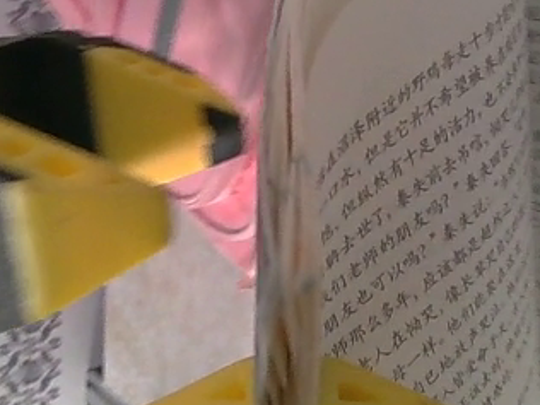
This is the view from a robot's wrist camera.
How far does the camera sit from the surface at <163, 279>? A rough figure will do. Around 0.65 metres
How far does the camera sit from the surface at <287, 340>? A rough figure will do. Around 0.07 metres
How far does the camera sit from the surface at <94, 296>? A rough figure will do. Around 0.86 metres
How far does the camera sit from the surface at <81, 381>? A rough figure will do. Around 0.86 metres
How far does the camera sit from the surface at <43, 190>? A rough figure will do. Around 0.15 metres
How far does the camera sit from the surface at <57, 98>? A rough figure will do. Around 0.24 metres
